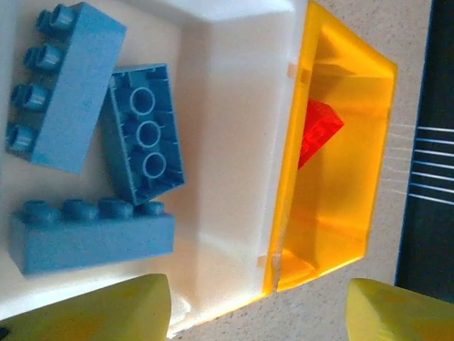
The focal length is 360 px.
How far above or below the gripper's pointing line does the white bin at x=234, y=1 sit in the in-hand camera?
up: 6.6 centimetres
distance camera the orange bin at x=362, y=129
~25.7 centimetres
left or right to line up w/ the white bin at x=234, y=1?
left
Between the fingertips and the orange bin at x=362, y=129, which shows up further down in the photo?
the fingertips
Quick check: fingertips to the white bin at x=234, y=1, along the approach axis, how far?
~10.6 centimetres
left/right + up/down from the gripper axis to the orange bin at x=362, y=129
right: 7.5 centimetres / down: 2.1 centimetres
